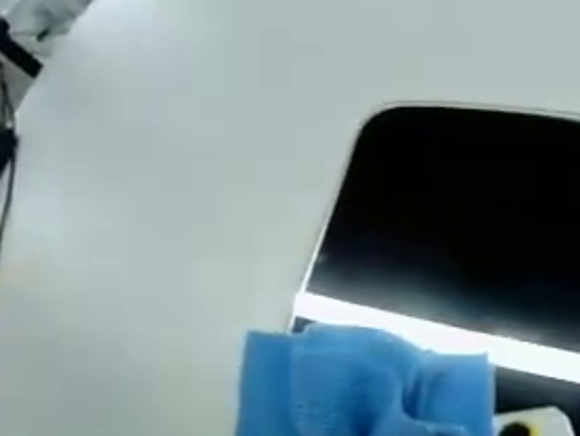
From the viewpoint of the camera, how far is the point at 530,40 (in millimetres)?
172

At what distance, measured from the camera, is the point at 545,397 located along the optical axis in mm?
105

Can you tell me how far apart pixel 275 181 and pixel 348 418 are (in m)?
0.123

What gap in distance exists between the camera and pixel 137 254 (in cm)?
22.6

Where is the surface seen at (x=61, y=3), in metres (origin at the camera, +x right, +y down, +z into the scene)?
(-2.452, -2.353, 3.871)

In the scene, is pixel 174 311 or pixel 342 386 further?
pixel 174 311

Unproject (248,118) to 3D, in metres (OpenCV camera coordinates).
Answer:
(-0.023, -0.054, 0.233)

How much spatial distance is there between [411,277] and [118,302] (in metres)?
0.152

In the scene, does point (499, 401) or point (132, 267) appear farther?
point (132, 267)

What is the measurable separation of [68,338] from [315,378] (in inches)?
7.23

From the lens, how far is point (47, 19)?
12.707 feet

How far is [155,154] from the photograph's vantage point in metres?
0.260

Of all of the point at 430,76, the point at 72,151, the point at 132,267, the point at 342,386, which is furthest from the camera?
the point at 72,151

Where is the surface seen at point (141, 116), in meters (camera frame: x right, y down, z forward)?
(-0.105, -0.073, 0.294)

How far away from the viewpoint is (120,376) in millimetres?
193

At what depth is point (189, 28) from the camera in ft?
1.081

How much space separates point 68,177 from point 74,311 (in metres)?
0.126

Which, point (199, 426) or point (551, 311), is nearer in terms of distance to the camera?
point (551, 311)

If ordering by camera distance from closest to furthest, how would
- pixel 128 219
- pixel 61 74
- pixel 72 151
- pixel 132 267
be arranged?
1. pixel 132 267
2. pixel 128 219
3. pixel 72 151
4. pixel 61 74

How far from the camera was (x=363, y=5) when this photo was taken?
238mm

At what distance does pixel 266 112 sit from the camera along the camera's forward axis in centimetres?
22.7

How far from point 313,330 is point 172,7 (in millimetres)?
367

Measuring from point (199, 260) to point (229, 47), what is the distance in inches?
6.19
